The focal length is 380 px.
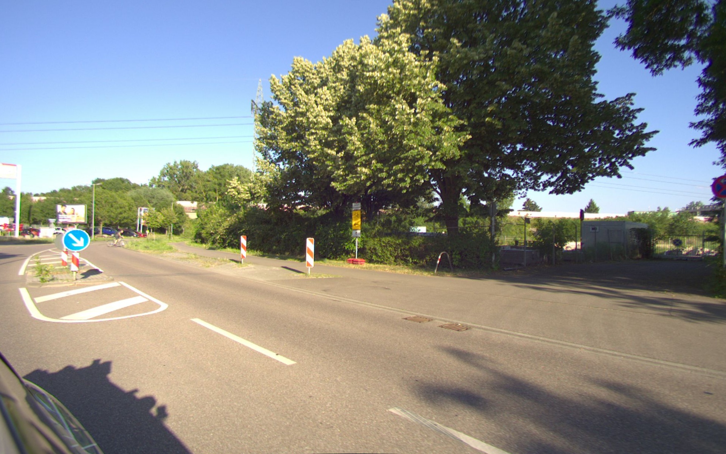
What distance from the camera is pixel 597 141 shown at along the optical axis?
15438 mm

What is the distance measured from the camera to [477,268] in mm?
14541

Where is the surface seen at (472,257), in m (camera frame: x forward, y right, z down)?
(14.57, 4.45, 1.17)

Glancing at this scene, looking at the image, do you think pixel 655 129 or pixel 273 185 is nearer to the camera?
pixel 655 129

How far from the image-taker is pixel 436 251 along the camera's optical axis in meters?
15.7

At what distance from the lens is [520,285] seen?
11046mm

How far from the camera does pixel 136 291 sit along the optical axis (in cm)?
910

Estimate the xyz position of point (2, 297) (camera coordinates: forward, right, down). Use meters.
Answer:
(7.97, -7.51, 1.48)

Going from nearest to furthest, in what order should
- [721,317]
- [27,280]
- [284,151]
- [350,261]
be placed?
[721,317], [27,280], [350,261], [284,151]

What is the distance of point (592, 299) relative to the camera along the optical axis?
28.6 ft

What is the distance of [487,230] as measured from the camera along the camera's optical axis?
15.1 m

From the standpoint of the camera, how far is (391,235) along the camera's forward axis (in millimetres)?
17772

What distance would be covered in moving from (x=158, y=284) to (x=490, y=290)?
896cm

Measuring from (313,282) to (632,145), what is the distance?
12437mm

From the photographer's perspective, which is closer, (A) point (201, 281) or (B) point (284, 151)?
(A) point (201, 281)

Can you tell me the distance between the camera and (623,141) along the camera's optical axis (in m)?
14.5

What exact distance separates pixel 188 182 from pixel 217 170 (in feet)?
24.2

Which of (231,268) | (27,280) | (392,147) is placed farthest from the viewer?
(231,268)

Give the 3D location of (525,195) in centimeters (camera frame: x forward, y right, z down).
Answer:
(2206, 979, -170)

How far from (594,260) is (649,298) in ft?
50.5

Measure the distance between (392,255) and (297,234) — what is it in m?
7.22

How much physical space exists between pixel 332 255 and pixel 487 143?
9735mm

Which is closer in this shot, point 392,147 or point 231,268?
point 392,147
